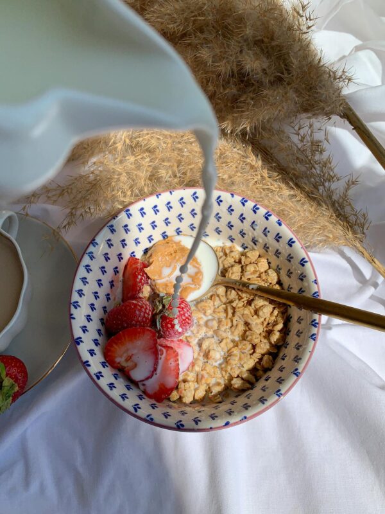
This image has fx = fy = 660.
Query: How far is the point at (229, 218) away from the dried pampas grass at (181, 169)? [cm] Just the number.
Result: 5.5
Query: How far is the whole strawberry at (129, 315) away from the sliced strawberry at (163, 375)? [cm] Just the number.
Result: 4.3
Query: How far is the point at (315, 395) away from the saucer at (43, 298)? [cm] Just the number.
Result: 20.0
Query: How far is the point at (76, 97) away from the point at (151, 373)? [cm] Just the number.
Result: 19.6
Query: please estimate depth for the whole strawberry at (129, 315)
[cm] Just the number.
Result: 41.7
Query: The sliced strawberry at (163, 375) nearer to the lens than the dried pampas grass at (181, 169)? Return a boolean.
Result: true
